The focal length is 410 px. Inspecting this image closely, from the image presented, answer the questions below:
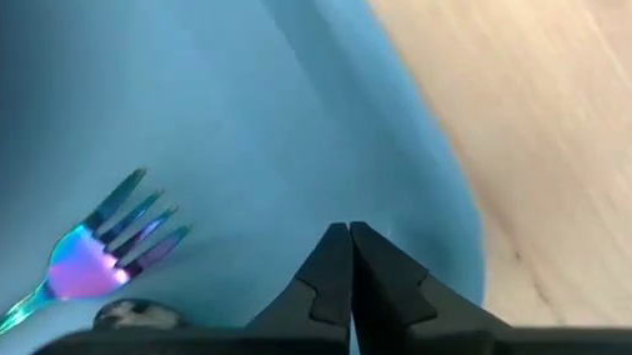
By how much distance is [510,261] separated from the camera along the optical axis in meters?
0.115

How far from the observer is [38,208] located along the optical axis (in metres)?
0.129

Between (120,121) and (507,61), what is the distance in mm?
112

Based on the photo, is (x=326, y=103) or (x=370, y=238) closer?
(x=370, y=238)

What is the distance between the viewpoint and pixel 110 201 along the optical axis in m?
0.126

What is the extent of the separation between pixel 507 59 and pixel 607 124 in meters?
0.031

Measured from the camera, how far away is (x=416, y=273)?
0.247 feet

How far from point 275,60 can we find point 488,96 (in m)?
0.060

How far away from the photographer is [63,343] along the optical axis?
34mm

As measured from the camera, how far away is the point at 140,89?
12.2cm

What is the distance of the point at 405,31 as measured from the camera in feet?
0.360

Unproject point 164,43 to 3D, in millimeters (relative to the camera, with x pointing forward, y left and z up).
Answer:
(120, 45, 40)

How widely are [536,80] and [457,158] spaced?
2.8cm

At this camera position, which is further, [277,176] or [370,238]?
[277,176]

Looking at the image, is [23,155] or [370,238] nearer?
[370,238]

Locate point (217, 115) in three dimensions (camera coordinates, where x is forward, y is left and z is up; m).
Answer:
(0.121, 0.029, 0.018)

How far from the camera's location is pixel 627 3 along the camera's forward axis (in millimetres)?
101

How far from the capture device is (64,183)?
12.7 cm

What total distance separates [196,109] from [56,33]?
49 mm

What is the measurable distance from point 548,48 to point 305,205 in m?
0.078

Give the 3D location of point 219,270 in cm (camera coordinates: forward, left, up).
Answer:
(12.7, 3.0, -2.9)
